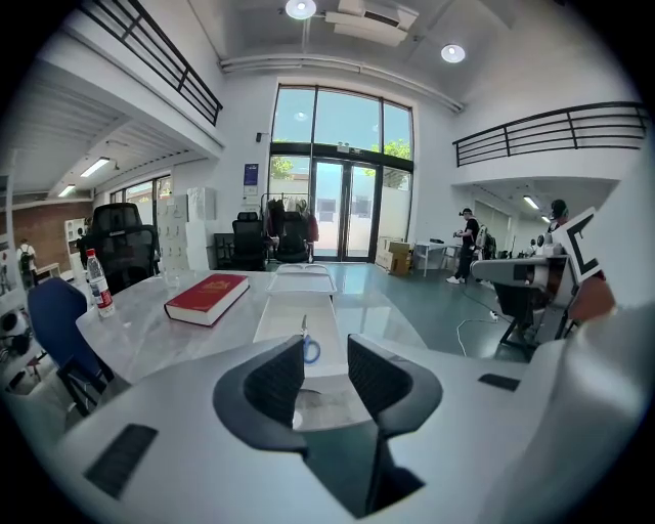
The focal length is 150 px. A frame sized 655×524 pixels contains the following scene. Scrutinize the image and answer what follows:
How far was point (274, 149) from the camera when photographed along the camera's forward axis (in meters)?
2.802

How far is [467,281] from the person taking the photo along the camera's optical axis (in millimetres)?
2806

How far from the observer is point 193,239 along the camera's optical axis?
7.776ft

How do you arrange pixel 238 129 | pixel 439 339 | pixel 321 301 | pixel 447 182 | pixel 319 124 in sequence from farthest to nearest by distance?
1. pixel 447 182
2. pixel 319 124
3. pixel 238 129
4. pixel 439 339
5. pixel 321 301

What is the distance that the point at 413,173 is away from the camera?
3356 mm

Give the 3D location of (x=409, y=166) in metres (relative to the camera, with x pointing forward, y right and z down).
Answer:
(3.317, 2.094, -2.448)

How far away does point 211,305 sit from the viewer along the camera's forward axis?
352 millimetres

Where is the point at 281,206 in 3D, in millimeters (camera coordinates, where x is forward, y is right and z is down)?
(2810, -883, -1070)

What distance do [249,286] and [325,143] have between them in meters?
3.636

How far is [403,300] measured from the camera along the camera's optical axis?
6.830ft

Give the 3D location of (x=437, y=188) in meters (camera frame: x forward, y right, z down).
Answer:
(3.310, 2.848, -1.903)

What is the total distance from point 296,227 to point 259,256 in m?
0.838

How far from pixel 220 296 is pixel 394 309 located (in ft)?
1.840

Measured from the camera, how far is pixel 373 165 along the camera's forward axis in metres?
3.274

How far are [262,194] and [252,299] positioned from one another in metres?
2.915

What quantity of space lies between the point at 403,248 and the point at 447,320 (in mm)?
1764

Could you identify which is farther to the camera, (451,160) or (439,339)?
(451,160)

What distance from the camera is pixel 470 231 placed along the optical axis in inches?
98.75

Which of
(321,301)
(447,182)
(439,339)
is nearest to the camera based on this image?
(321,301)

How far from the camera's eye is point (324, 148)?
2.982 metres

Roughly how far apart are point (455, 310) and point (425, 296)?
0.527m

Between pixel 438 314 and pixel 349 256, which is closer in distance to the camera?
pixel 438 314

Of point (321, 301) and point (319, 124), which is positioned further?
point (319, 124)
